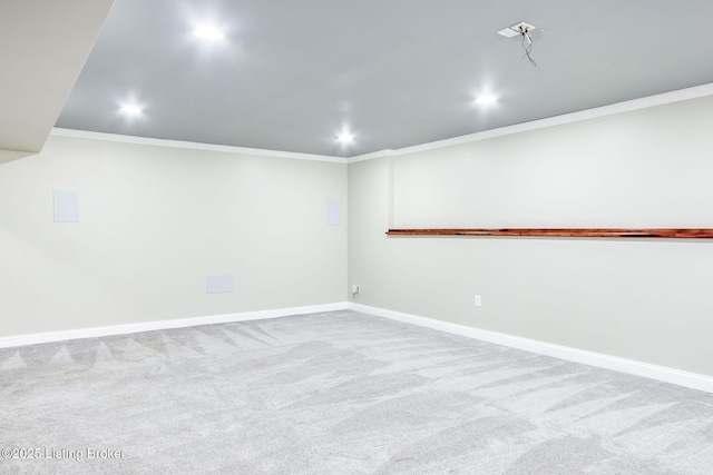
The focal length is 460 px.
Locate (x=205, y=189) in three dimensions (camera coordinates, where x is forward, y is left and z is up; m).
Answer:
(6.02, 1.96, 0.62)

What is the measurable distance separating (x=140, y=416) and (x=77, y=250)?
298 cm

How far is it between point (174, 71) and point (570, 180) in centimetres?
359

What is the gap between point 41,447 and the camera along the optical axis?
2.58m

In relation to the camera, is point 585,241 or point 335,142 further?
point 335,142

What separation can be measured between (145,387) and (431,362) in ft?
7.93

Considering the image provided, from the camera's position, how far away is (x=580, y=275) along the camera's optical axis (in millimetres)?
4312

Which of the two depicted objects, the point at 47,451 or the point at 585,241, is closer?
the point at 47,451

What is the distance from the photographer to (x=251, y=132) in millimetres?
5316

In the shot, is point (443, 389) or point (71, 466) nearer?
point (71, 466)

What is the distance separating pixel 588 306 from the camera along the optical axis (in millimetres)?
4242

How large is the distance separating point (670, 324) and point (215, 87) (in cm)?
408

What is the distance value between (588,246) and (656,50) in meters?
1.89

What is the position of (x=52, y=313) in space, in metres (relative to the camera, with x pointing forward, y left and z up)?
(5.05, 3.31, -0.83)

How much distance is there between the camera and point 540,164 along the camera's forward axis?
4.68 meters

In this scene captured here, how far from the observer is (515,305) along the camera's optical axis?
487 centimetres

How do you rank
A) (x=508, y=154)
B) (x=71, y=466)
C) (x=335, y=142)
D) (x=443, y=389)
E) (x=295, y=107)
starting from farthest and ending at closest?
(x=335, y=142) → (x=508, y=154) → (x=295, y=107) → (x=443, y=389) → (x=71, y=466)

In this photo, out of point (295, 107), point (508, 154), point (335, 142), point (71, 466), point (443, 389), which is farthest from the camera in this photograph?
point (335, 142)

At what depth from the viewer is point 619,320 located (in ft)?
13.2

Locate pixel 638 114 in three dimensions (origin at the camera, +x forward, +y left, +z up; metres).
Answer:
(3.95, -2.40, 1.05)

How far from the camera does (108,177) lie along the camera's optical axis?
539 cm

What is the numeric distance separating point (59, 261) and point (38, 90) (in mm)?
2958

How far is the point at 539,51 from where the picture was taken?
2887 mm
